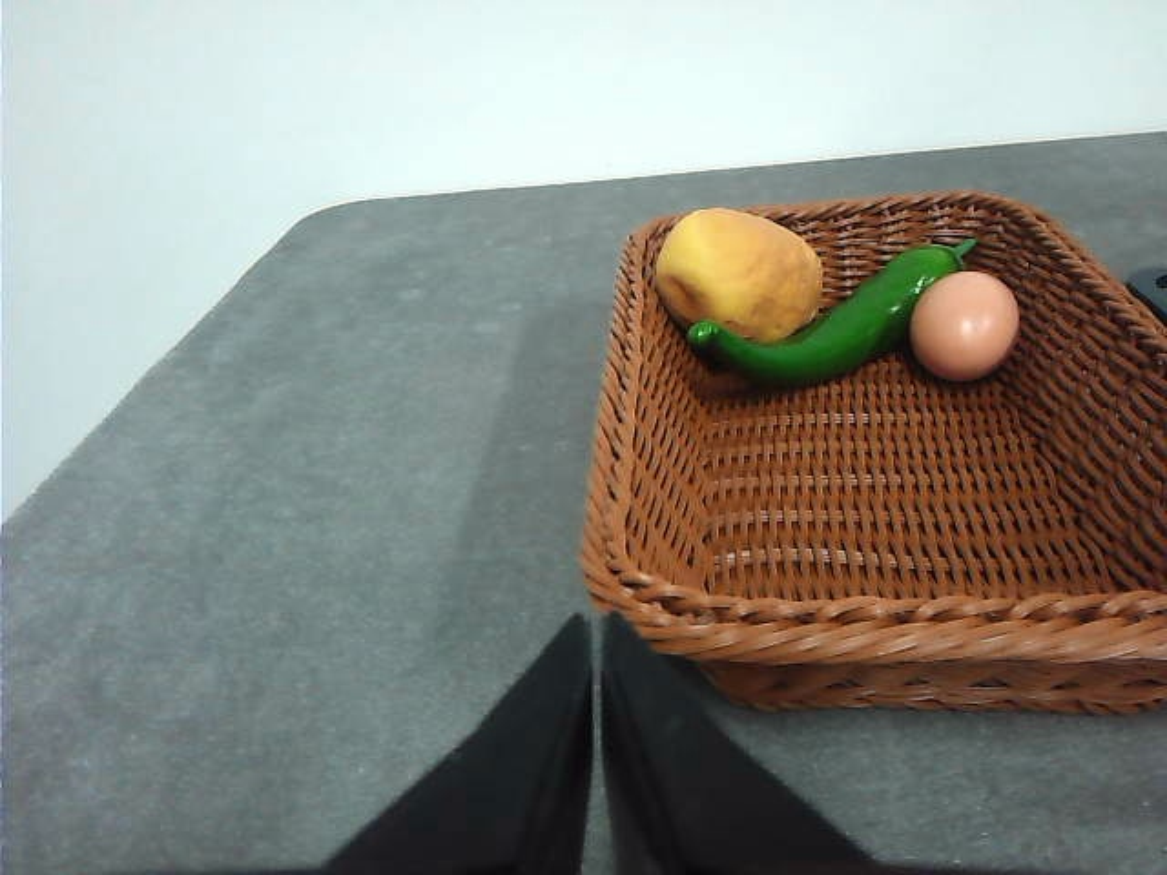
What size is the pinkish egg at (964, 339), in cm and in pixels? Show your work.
Actual size ~ 4.9 cm
Edges: (964, 272), (964, 381)
Size in the image = 381 - 272 = 109 px
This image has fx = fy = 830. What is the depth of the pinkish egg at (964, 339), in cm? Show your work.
Distance from the camera = focal length * actual size / size in the image = 830 * 4.9 / 109 = 37.3 cm
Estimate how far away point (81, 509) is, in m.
0.366
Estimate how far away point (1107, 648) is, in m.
0.183
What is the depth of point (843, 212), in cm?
41.4
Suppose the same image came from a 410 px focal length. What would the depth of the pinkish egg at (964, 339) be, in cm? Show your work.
Distance from the camera = focal length * actual size / size in the image = 410 * 4.9 / 109 = 18.4 cm
